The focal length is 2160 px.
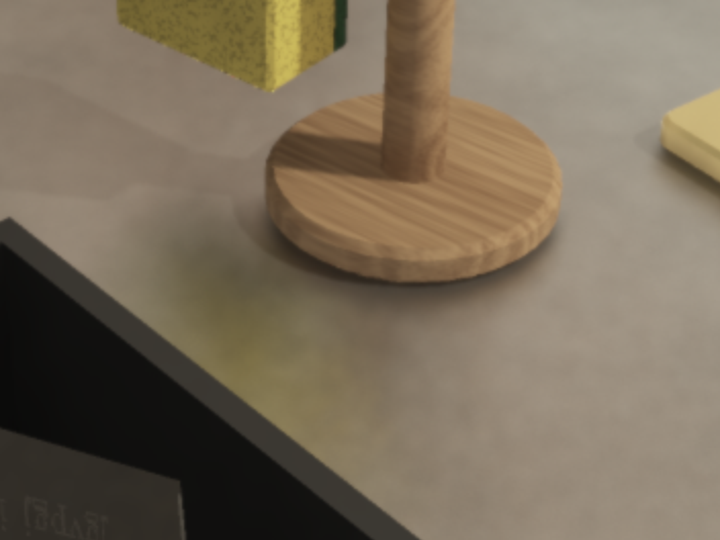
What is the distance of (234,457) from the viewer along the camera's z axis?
0.459m

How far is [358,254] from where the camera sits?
0.695 meters

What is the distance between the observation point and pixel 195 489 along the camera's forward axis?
1.569 ft

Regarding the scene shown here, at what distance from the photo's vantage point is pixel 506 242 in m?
0.701

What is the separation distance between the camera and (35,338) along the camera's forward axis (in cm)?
51.1
